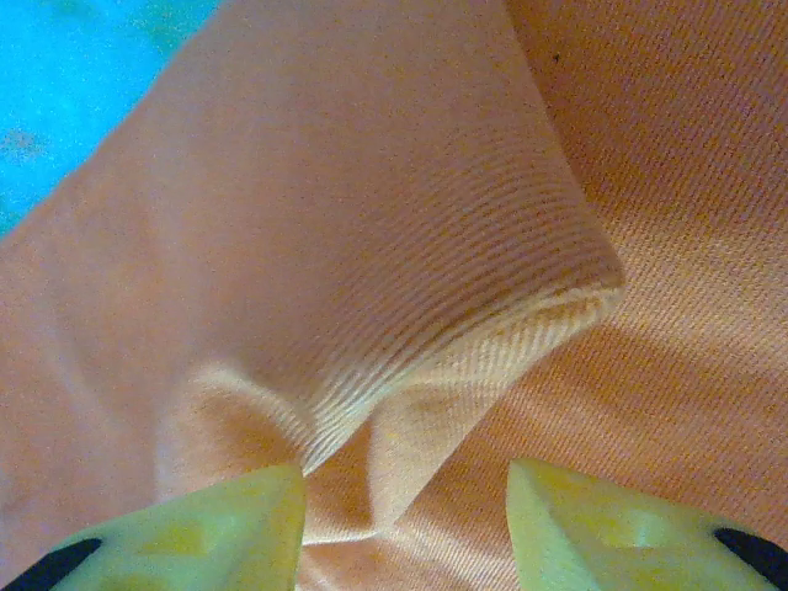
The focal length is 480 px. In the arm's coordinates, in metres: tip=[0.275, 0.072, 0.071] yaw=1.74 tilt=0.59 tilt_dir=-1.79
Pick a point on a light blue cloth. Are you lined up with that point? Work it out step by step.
Light blue cloth: pixel (80, 60)
Going straight down, the gripper lands at: (507, 381)
Error right in the picture ≈ -0.192 m
Error up in the picture ≈ 0.115 m
Picture right, in the arm's axes = (cos(yaw), sin(yaw)) = (cos(1.74), sin(1.74)) = (-0.168, 0.986)
Picture up, in the arm's axes = (-sin(yaw), cos(yaw)) = (-0.986, -0.168)
Move = error right × picture right + error up × picture up = -0.192 × (-0.168, 0.986) + 0.115 × (-0.986, -0.168) = (-0.081, -0.209) m
Target = tip + move = (0.275, 0.072) + (-0.081, -0.209) = (0.194, -0.137) m
Length of the move = √((-0.081)² + (-0.209)²) = 0.224 m
Lined up (within 0.02 m)? 0.224 ≥ 0.02, so no
